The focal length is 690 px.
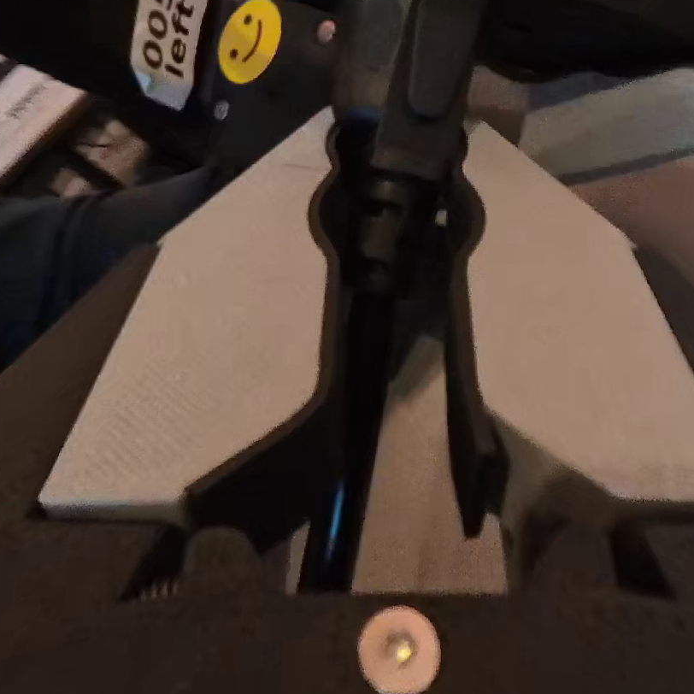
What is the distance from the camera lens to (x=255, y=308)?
8.7 cm

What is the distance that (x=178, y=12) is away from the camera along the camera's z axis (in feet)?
0.58

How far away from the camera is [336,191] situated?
0.11 m

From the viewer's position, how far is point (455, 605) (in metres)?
0.06

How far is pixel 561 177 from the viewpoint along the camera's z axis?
0.14 meters

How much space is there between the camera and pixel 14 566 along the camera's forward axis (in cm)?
6.7

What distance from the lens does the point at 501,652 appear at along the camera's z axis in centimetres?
5.6

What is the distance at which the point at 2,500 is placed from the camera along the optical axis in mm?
72
